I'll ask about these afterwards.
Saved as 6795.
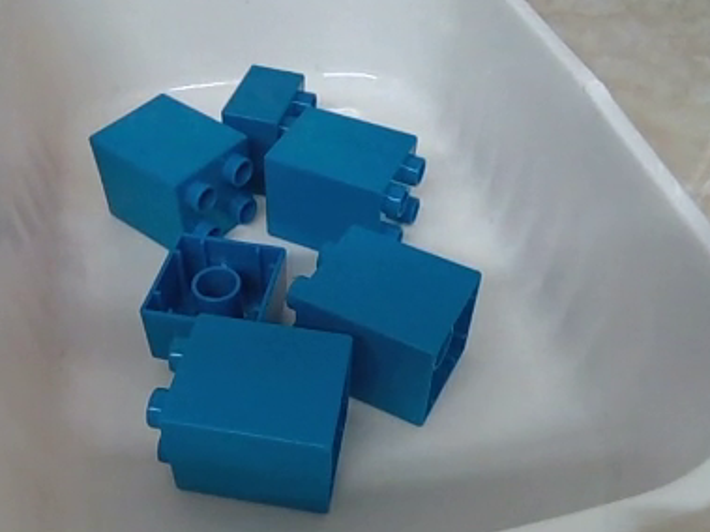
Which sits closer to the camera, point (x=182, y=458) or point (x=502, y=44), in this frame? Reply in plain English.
Point (x=182, y=458), by the look of it.

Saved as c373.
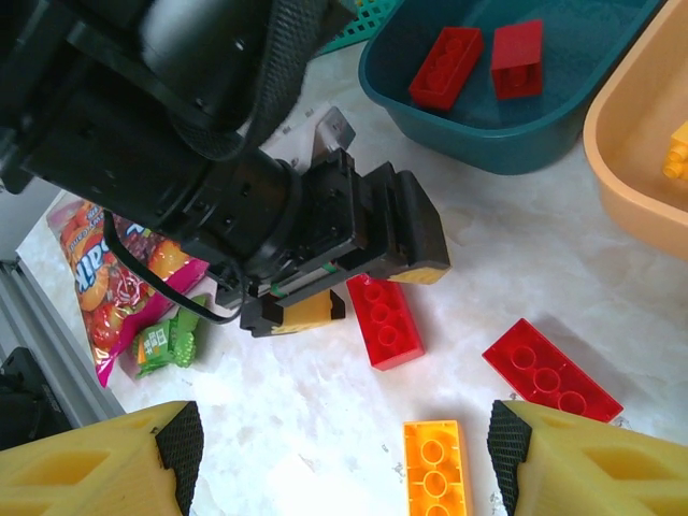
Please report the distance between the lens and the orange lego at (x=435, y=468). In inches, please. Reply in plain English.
9.1 inches from the camera.

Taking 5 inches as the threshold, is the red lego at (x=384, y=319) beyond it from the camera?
Yes

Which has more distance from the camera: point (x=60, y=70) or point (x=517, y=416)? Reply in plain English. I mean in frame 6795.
Point (x=60, y=70) is the farther one.

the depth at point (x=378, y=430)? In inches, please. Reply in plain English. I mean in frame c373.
I'd estimate 10.6 inches.

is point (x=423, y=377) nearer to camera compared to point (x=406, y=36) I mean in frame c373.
Yes

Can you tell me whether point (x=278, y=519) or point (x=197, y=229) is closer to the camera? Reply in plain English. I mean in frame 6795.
Point (x=278, y=519) sits closer.

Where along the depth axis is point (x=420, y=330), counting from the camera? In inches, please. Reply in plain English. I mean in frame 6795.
Close to 7.1 inches.

